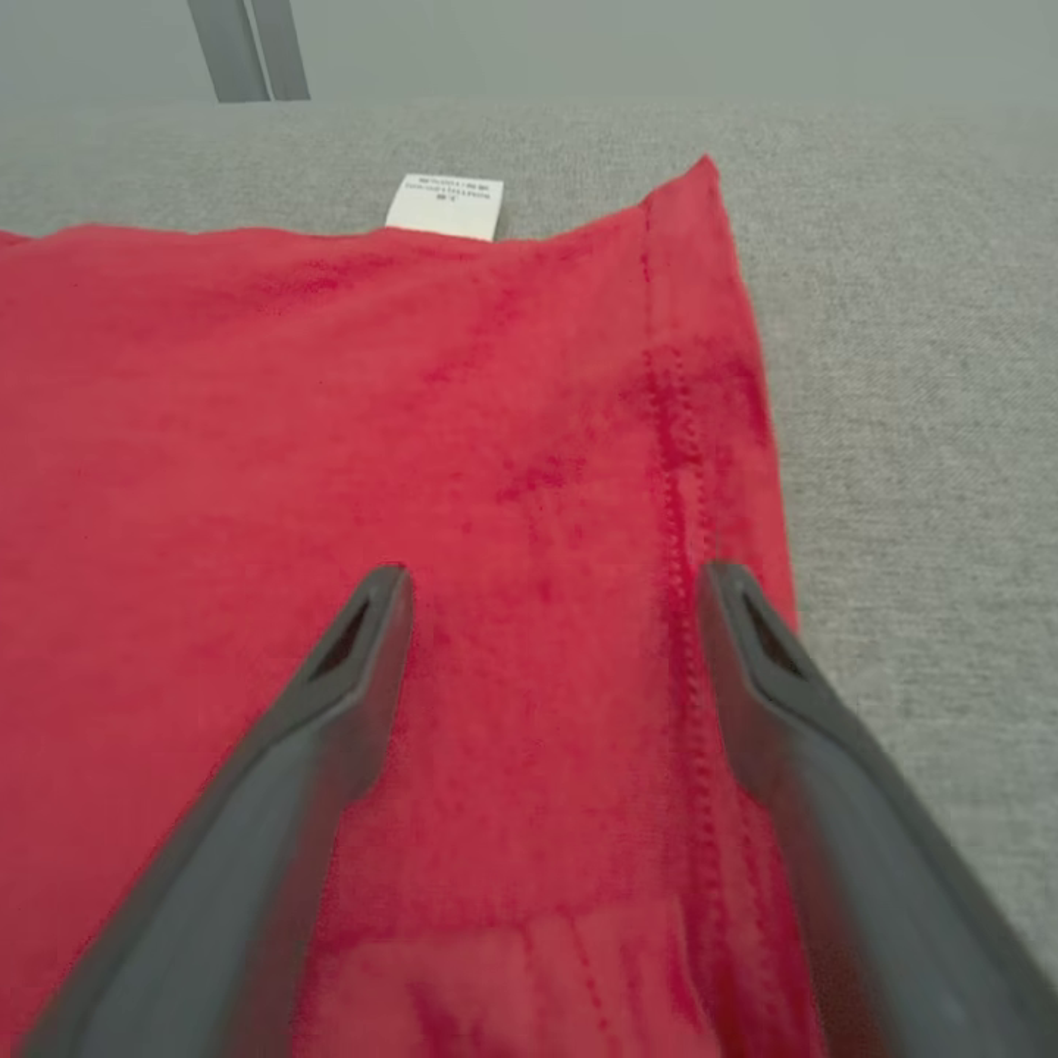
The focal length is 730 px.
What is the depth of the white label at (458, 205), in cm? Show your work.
Real size ≈ 2.7 cm
Endpoints: (396, 197), (498, 211)
Size in the image = √((498 - 396)² + (211 - 197)²) = 103 px
Depth = focal length · real size / size in the image = 730 · 2.7 / 103 = 19.1 cm
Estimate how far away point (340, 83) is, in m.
0.574
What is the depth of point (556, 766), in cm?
9.8
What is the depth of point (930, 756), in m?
0.101
